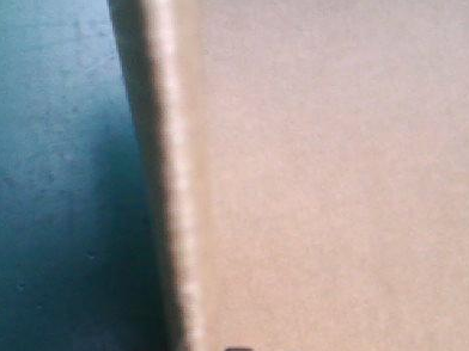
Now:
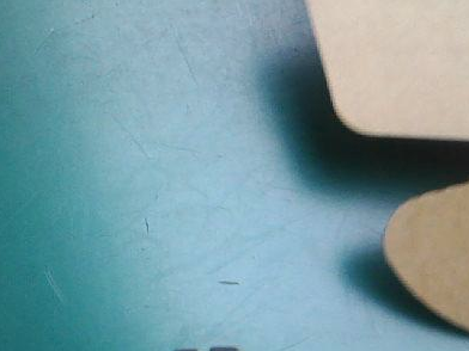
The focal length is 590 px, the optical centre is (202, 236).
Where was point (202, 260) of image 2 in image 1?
out of view
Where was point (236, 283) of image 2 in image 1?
out of view
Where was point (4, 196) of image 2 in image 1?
out of view
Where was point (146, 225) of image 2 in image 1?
out of view
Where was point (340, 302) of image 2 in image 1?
out of view
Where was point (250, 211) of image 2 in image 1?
out of view
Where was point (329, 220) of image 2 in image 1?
out of view
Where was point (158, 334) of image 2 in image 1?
out of view
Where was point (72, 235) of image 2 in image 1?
out of view
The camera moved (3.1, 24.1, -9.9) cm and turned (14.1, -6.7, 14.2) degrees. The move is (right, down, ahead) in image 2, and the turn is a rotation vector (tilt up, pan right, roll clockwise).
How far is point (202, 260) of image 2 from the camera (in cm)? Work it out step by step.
In image 1: out of view, so can't triangulate
Depth ≈ 29.6 cm
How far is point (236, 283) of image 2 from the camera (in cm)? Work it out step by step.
In image 1: out of view, so can't triangulate
Depth ≈ 29.4 cm
